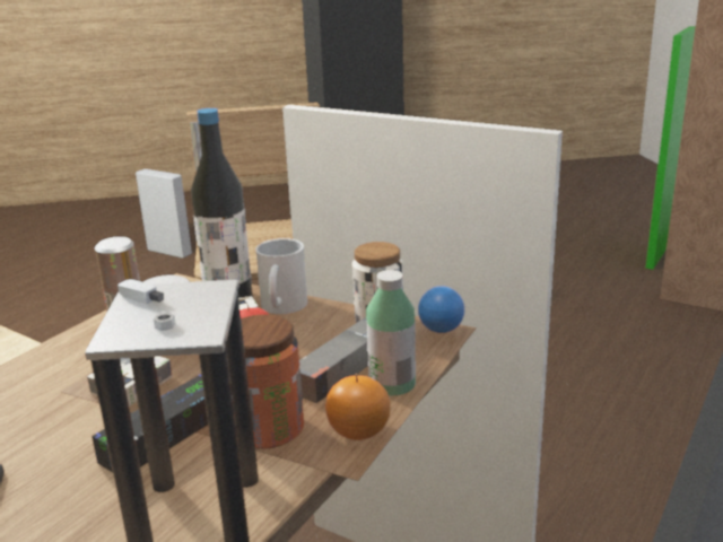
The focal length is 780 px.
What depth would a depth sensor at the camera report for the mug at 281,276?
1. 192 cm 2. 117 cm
2.
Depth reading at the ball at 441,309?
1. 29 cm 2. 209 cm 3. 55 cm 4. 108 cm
4.
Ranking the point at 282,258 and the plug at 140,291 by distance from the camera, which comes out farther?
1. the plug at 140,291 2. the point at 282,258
2.
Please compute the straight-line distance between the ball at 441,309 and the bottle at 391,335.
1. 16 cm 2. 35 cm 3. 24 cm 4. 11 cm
1.
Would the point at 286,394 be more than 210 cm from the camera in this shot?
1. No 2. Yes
1.
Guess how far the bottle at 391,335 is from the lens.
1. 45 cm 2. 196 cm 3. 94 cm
3.
